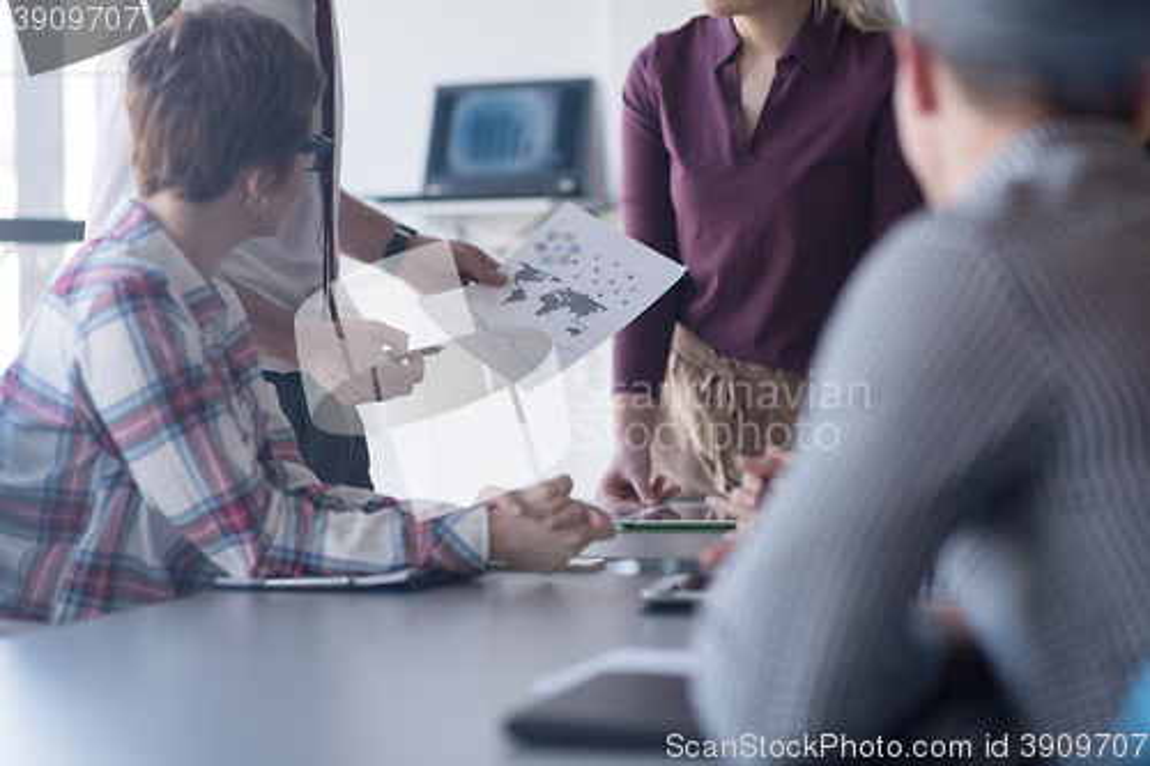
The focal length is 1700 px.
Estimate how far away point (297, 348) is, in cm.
211.9
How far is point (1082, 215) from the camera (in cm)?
119.9
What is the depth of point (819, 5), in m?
2.310
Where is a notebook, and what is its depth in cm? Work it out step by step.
Pixel: (348, 583)
Opposite edges: (215, 585), (472, 578)
Apparent size = √((472 - 215)² + (585 - 578)²) = 257 px
True size ≈ 25.8 cm
Depth = focal length · true size / apparent size = 1700 · 25.8 / 257 = 170.7 cm
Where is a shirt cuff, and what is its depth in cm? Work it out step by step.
Pixel: (451, 541)
Opposite edges: (408, 541), (488, 539)
Apparent size = √((488 - 408)² + (541 - 539)²) = 80 px
True size ≈ 8.2 cm
Depth = focal length · true size / apparent size = 1700 · 8.2 / 80 = 174.2 cm
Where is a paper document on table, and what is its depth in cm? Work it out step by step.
Pixel: (555, 297)
Opposite edges: (458, 341), (658, 254)
Apparent size = √((658 - 458)² + (341 - 254)²) = 218 px
True size ≈ 27.0 cm
Depth = focal length · true size / apparent size = 1700 · 27.0 / 218 = 210.6 cm
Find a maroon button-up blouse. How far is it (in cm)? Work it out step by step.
Pixel: (757, 192)
Opposite edges: (656, 394), (813, 12)
Apparent size = √((813 - 656)² + (394 - 12)²) = 413 px
True size ≈ 55.6 cm
Depth = focal length · true size / apparent size = 1700 · 55.6 / 413 = 228.9 cm
